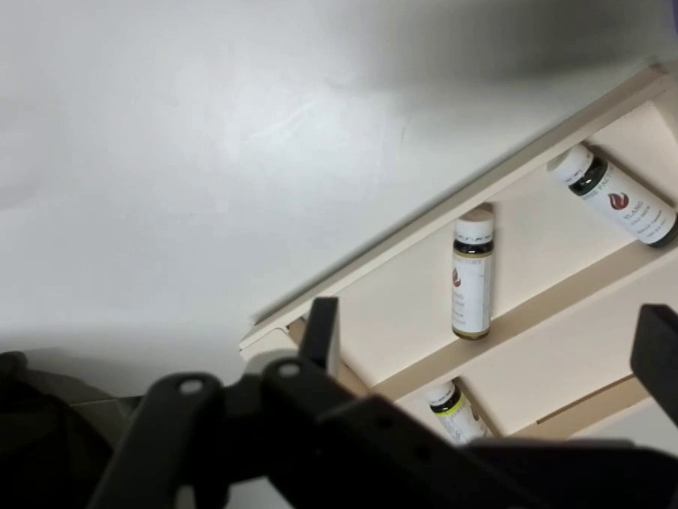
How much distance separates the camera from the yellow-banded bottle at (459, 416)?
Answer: Somewhere near 36.1 centimetres.
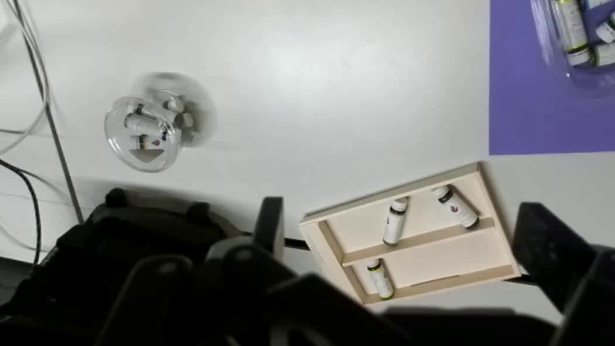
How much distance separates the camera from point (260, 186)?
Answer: Somewhere near 70.4 centimetres.
